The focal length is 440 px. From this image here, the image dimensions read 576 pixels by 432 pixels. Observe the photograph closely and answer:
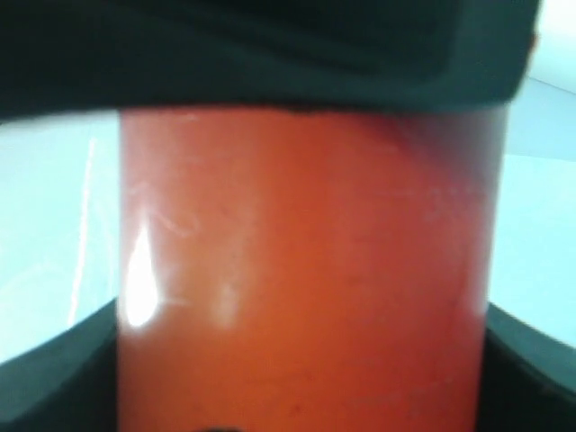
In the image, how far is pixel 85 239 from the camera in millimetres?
481

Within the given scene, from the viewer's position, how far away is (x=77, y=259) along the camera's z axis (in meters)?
0.48

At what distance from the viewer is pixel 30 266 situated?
488 mm

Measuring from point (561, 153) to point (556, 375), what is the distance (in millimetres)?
431

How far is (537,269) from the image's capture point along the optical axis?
0.42m

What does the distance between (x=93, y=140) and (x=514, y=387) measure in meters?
0.49

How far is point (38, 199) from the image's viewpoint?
0.49m

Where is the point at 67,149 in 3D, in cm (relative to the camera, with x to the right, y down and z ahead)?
(-24.0, -5.0, 48.9)

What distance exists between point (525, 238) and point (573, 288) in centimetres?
6.2

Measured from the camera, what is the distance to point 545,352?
0.258ft

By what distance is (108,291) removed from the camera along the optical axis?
474 millimetres

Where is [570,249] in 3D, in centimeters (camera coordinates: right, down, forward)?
(26.8, 5.1, 42.2)

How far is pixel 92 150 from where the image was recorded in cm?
48.6

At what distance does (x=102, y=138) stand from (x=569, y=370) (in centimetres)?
49.0

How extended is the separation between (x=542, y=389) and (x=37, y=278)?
52.3 cm

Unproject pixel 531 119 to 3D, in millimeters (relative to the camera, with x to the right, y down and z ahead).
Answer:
(240, -75, 438)

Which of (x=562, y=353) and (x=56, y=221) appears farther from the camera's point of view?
(x=56, y=221)

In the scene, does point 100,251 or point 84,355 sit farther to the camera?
point 100,251

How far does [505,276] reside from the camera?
426 mm

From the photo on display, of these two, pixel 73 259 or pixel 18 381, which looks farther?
pixel 73 259

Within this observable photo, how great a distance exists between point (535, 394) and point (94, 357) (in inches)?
2.89
